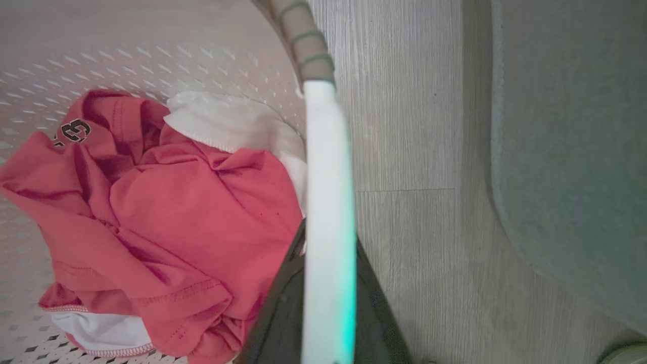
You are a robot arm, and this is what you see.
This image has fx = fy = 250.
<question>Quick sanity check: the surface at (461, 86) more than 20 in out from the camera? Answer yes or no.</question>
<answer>No.</answer>
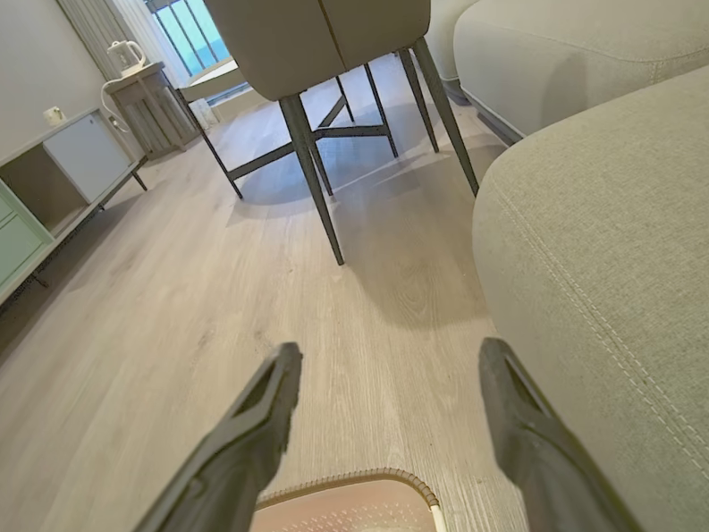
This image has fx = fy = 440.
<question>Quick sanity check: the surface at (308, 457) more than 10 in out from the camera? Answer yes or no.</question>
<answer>Yes.</answer>
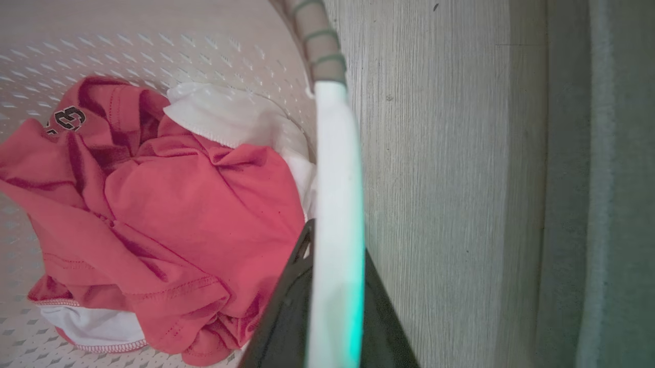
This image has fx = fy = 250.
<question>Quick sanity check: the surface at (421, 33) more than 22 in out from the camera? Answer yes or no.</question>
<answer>No.</answer>
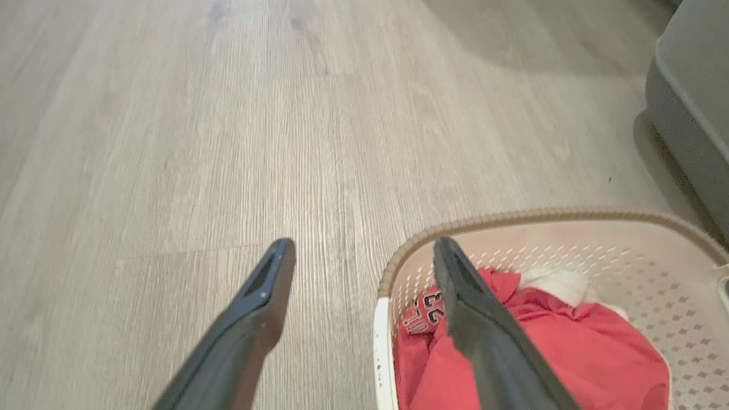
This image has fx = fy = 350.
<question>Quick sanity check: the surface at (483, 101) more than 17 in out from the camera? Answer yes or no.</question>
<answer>Yes.</answer>
